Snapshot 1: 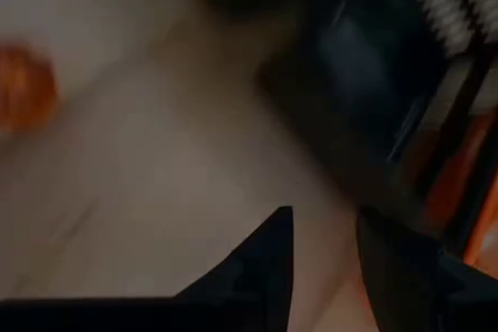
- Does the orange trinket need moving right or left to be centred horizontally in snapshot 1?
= right
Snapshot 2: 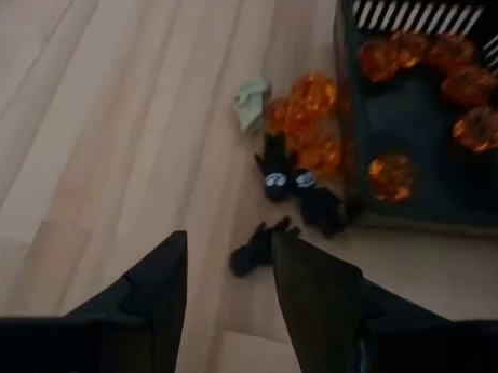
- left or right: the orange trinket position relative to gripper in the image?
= right
